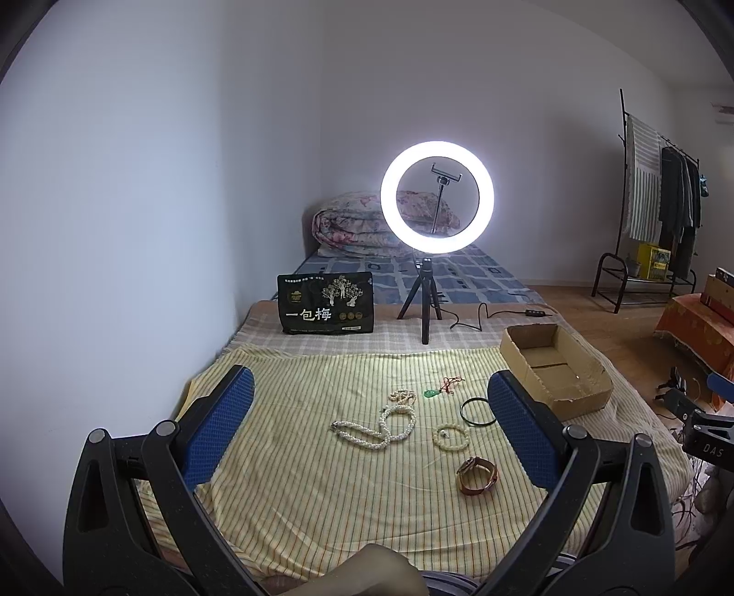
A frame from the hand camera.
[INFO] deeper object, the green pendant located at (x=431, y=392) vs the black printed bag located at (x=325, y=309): the black printed bag
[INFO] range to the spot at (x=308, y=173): 139.7 cm
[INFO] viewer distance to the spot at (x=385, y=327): 72.9 cm
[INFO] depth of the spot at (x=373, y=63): 142.2 cm
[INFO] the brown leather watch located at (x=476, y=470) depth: 32.1 cm
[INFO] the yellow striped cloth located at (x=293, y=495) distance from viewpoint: 28.9 cm
